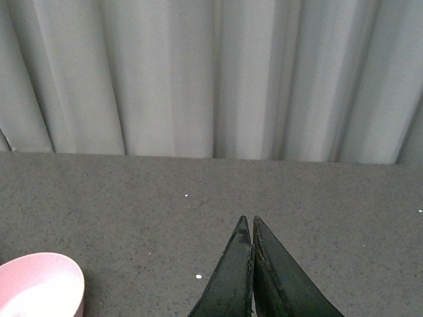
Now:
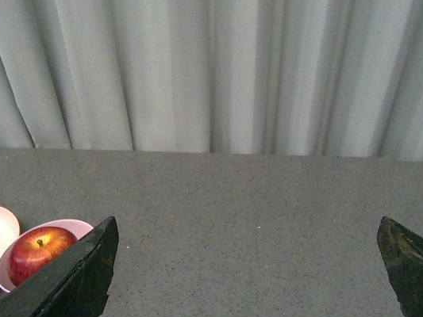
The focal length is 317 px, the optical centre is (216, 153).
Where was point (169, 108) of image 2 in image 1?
[167, 108]
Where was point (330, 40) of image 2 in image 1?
[358, 30]
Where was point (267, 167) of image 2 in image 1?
[280, 176]
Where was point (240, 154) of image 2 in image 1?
[248, 160]
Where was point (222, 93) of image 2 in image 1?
[229, 91]
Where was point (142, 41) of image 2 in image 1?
[135, 29]
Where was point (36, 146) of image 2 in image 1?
[12, 149]
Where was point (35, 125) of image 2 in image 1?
[10, 126]
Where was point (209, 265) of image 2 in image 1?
hidden
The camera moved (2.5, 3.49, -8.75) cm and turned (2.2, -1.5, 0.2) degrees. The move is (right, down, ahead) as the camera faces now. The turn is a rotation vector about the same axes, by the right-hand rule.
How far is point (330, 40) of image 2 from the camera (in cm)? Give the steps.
Same point in image 1: (358, 30)
Lens distortion: small
Corrected for the turn = (358, 30) rotated by (-2.2, 1.5, -0.2) degrees = (366, 42)
Parallax in x = 366 − 330 = 36 px
Pixels from centre = 366 − 216 = 150 px
Depth = (focal length × move right − pixels from centre × move ahead) / parallax = (317 × 2.5 − 150 × (-8.75)) / 36 = (792.5 − (-1312.5)) / 36 = 2105 / 36 = 58.5 cm
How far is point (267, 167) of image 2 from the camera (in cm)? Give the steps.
Same point in image 1: (280, 176)
Lens distortion: small
Corrected for the turn = (280, 176) rotated by (-2.2, 1.5, -0.2) degrees = (289, 188)
Parallax in x = 289 − 267 = 22 px
Pixels from centre = 289 − 216 = 73 px
Depth = (focal length × move right − pixels from centre × move ahead) / parallax = (317 × 2.5 − 73 × (-8.75)) / 22 = (792.5 − (-638.75)) / 22 = 1431.25 / 22 = 65.1 cm
